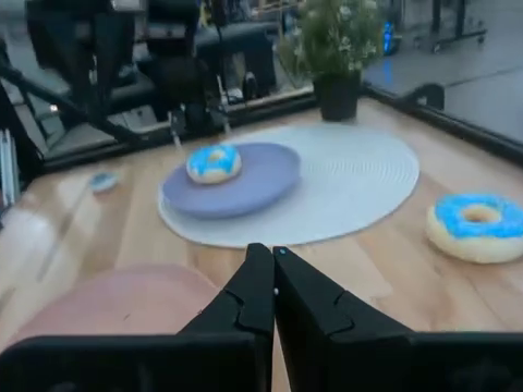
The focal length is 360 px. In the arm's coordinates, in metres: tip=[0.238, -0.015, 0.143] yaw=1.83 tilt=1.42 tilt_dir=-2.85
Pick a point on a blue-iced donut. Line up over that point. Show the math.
Blue-iced donut: at (479, 224)
Spot straight below the gripper: below the image
Gap right in the image: about 0.178 m
Gap up in the image: about 0.166 m
Image right, in the arm's axes = (cos(yaw), sin(yaw)) = (cos(1.83), sin(1.83)) = (-0.256, 0.967)
Image up, in the arm's axes = (-sin(yaw), cos(yaw)) = (-0.967, -0.256)
Move = gap right * image right + gap up * image up = 0.178 * (-0.256, 0.967) + 0.166 * (-0.967, -0.256) = (-0.206, 0.130) m
Target = tip + move = (0.238, -0.015) + (-0.206, 0.130) = (0.032, 0.115) m
Distance to move = sqrt((-0.206)^2 + 0.130^2) = 0.244 m
Lined up already (within 0.02 m)? 0.244 >= 0.02, so no
